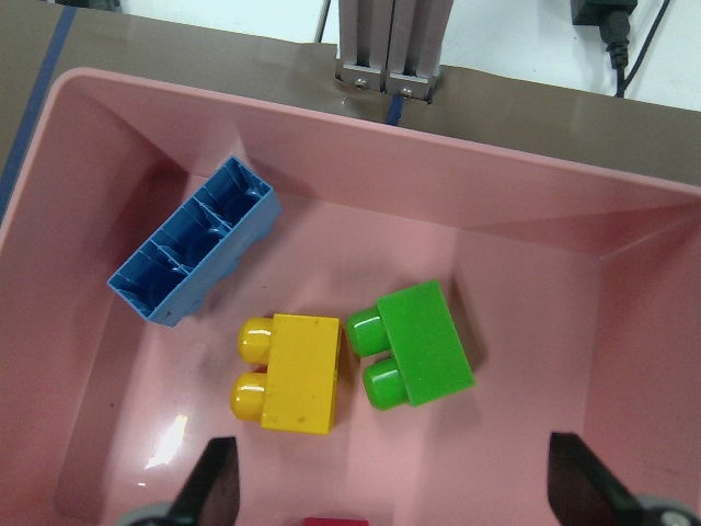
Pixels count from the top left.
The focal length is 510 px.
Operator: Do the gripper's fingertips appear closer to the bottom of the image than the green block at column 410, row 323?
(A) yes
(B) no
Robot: A
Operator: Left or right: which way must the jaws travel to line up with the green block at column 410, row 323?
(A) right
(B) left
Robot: A
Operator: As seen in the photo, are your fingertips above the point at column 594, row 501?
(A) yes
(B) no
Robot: A
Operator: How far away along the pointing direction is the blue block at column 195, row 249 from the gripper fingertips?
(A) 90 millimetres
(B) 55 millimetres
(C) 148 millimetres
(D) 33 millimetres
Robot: C
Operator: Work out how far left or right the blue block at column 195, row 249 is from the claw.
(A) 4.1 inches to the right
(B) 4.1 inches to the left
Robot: B
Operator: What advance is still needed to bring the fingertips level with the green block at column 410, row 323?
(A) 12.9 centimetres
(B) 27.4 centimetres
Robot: A
